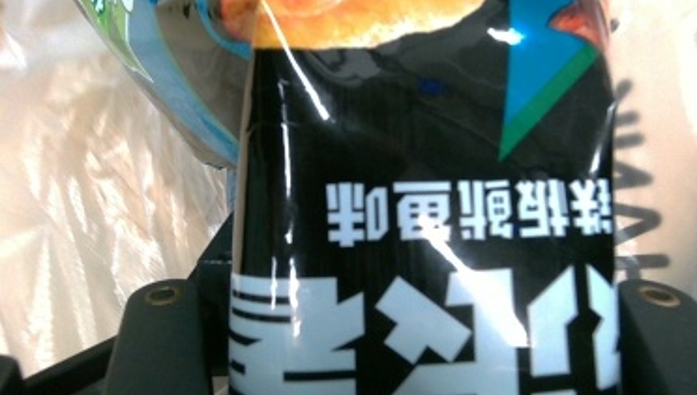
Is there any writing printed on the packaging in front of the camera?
Yes, there are large pale characters printed on it.
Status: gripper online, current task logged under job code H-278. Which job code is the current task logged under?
The current task is logged under job code H-278.
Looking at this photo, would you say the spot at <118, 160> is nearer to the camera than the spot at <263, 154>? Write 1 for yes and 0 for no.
0
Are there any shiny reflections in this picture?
Yes, bright glare streaks run across the glossy packaging.
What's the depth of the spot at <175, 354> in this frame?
approx. 6.3 centimeters
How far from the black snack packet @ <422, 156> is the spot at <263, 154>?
approx. 2.4 centimeters
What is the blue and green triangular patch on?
The mostly black packet.
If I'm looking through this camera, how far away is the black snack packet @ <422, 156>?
approx. 6.1 centimeters
